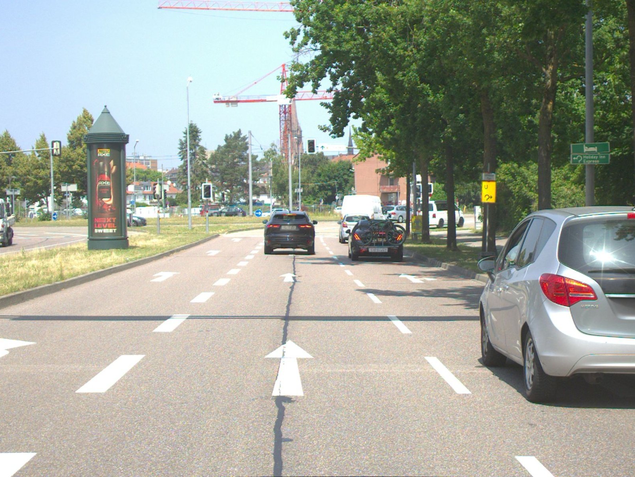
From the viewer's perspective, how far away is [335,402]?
11.0m

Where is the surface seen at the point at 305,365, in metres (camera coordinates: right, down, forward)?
(-0.12, 1.26, 13.55)

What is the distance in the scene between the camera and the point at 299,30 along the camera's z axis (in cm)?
4001

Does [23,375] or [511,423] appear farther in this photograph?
[23,375]

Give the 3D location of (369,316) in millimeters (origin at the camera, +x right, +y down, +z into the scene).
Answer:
(763, 1138, 20046)

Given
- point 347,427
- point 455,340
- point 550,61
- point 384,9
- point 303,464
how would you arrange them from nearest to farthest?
point 303,464
point 347,427
point 455,340
point 550,61
point 384,9

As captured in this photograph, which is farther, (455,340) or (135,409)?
(455,340)

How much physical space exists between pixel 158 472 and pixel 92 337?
882cm

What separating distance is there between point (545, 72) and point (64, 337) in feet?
69.6

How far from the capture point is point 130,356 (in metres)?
14.4

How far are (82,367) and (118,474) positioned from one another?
218 inches

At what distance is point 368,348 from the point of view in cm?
1538

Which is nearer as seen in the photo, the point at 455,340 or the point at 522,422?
the point at 522,422

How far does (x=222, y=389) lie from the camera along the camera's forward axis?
11.8 meters

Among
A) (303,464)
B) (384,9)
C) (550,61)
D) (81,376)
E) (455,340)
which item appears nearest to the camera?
(303,464)

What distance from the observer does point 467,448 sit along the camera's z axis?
8936 mm

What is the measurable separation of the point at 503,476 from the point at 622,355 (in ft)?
7.19

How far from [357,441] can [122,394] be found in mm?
3066

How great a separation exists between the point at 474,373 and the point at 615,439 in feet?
12.2

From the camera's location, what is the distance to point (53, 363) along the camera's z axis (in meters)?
13.8

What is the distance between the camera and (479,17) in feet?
99.7

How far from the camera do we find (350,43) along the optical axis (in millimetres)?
39726

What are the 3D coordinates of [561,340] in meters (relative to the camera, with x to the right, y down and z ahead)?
(1.81, 0.75, 10.05)
